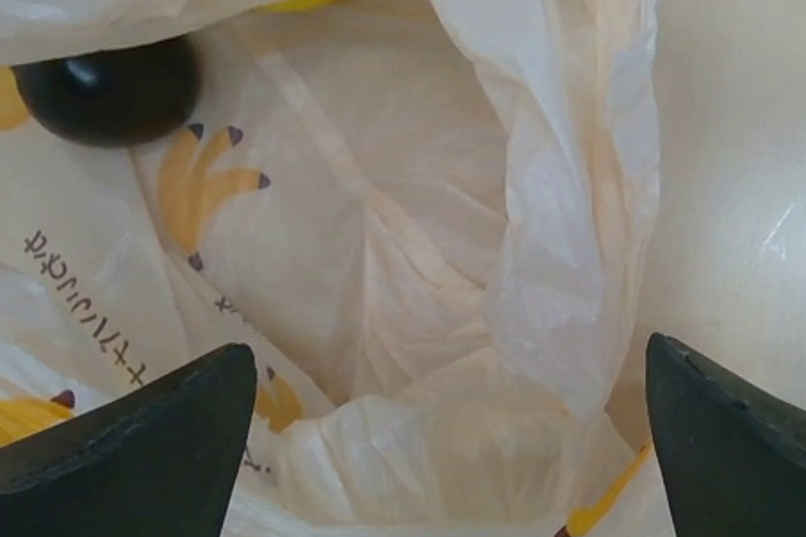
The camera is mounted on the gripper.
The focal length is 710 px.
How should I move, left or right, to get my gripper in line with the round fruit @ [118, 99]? left
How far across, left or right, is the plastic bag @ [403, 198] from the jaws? left 0.8 inches
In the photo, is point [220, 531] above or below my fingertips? below
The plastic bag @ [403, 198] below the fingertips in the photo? no
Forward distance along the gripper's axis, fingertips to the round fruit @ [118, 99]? 5.8 inches
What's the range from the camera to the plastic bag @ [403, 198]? 11.0 inches
